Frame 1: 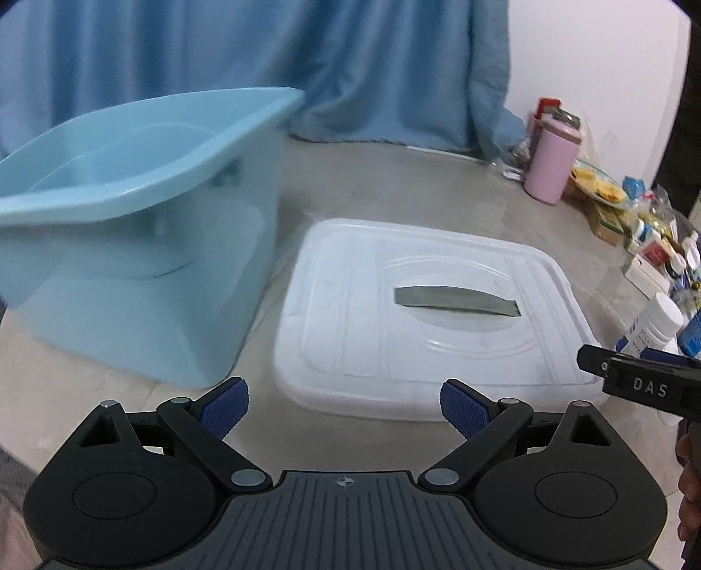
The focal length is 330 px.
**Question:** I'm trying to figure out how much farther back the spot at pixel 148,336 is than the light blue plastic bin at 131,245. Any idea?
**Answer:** The spot at pixel 148,336 is farther by 5.4 centimetres.

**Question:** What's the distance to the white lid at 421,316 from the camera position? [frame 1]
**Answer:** 30.0 centimetres or so.

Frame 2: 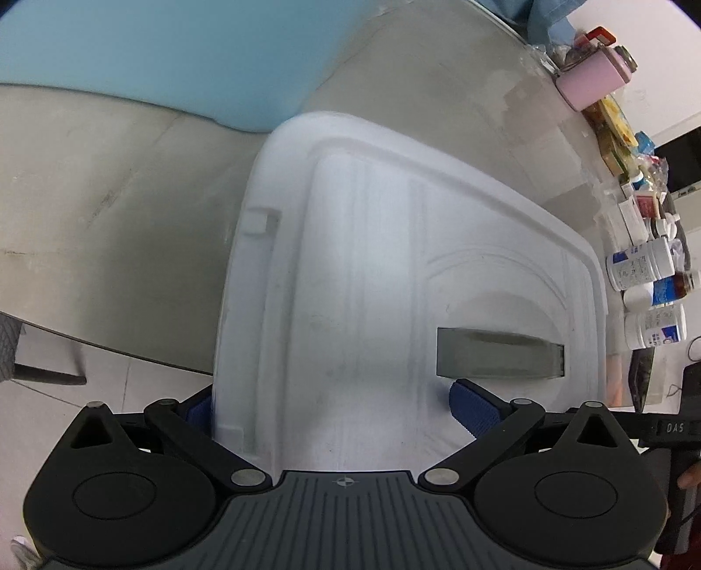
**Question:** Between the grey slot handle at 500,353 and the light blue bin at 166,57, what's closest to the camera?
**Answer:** Pretty sure it's the light blue bin.

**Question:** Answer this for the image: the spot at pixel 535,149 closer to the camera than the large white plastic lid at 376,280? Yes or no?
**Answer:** No

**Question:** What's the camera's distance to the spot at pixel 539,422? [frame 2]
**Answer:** Close to 7.9 centimetres.

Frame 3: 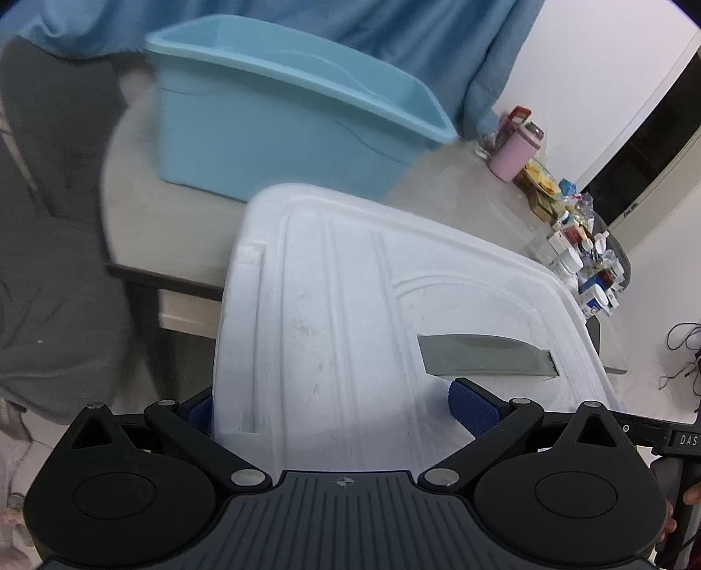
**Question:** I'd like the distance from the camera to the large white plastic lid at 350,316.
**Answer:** The camera is 15.7 centimetres from the large white plastic lid at 350,316.

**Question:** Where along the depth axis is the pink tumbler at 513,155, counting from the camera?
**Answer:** Maybe 74.8 centimetres.

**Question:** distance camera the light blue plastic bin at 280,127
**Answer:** Depth: 27.5 centimetres.

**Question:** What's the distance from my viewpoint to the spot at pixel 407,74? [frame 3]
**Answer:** I'd estimate 37.5 centimetres.

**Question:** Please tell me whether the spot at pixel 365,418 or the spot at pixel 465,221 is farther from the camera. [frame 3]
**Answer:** Looks like the spot at pixel 465,221.

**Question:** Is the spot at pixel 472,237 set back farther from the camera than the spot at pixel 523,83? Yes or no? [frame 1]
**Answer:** No

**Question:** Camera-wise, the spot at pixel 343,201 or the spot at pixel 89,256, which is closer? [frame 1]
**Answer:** the spot at pixel 89,256

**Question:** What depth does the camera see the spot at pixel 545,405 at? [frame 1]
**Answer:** I'd say 23.4 centimetres.

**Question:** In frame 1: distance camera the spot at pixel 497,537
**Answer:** 4.2 centimetres.

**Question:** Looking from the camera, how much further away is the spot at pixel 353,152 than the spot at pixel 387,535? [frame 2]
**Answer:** Something like 9.7 centimetres.

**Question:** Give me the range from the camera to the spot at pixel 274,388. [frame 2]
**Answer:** Depth: 11.6 centimetres.

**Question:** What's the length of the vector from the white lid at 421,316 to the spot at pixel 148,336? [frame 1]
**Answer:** Looks like 22.9 centimetres.

